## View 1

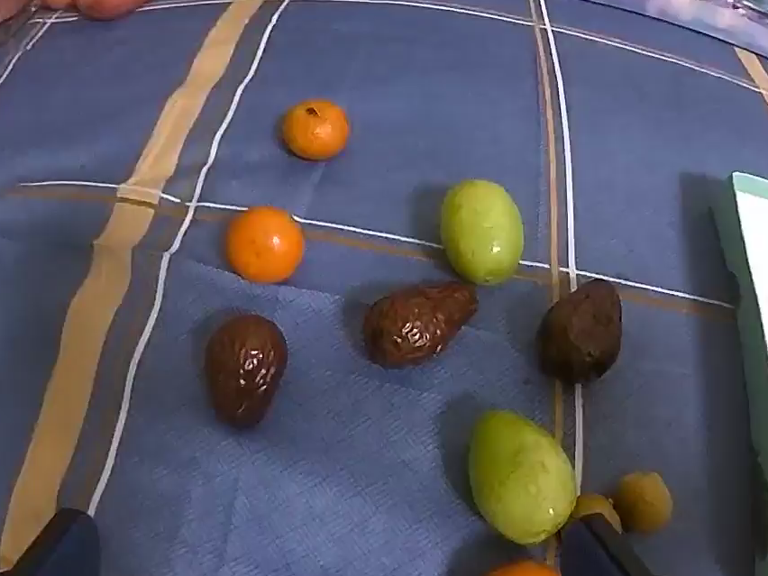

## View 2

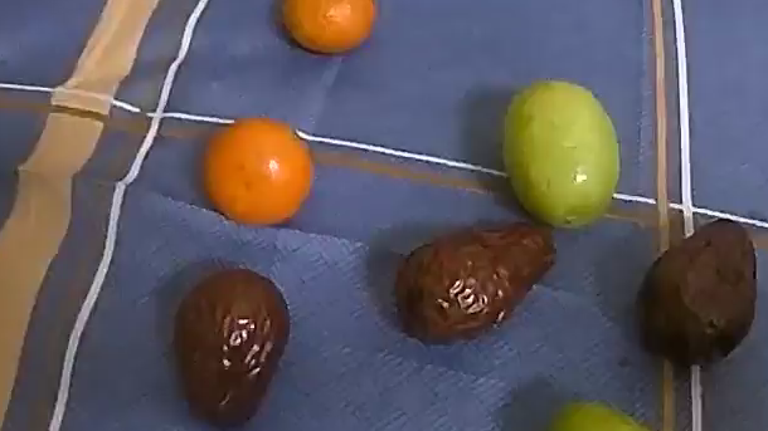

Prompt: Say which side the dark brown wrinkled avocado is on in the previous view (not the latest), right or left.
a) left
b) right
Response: a

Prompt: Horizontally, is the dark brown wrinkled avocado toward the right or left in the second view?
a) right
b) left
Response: b

